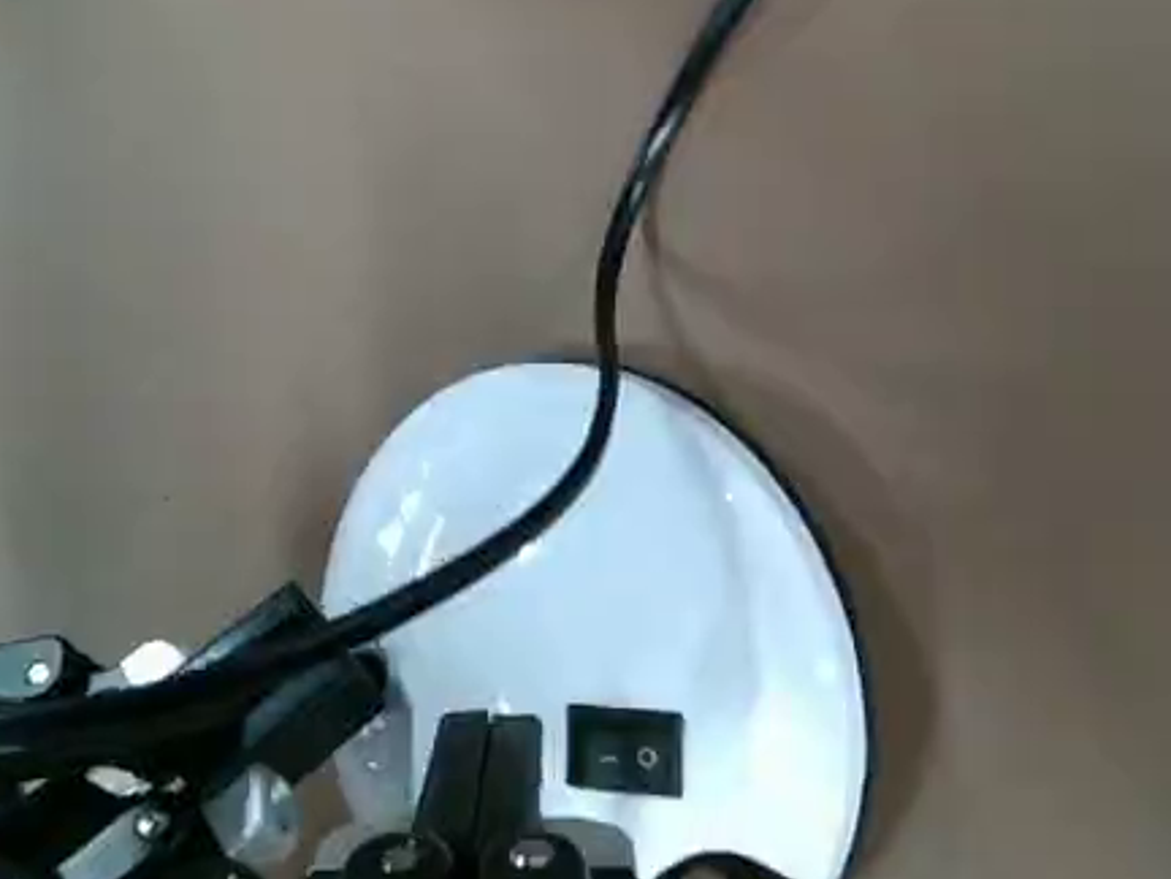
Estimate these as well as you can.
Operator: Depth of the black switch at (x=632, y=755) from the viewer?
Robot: Depth: 21.4cm.
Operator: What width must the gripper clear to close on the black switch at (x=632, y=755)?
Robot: About 1.7cm, judging by the image.
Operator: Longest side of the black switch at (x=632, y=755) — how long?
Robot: Around 2.5cm, longest side.
